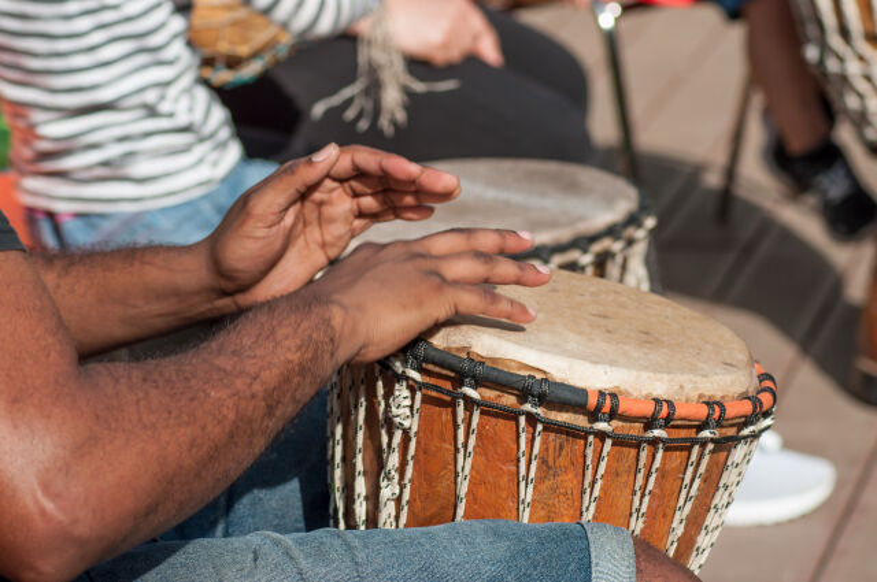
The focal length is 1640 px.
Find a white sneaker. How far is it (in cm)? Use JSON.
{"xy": [780, 485], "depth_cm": 178.4}
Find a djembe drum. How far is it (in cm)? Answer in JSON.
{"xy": [554, 419], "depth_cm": 115.6}
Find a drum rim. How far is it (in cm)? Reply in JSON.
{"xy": [602, 397], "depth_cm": 114.2}
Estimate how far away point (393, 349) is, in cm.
116.7
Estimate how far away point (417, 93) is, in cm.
177.7
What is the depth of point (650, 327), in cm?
123.0
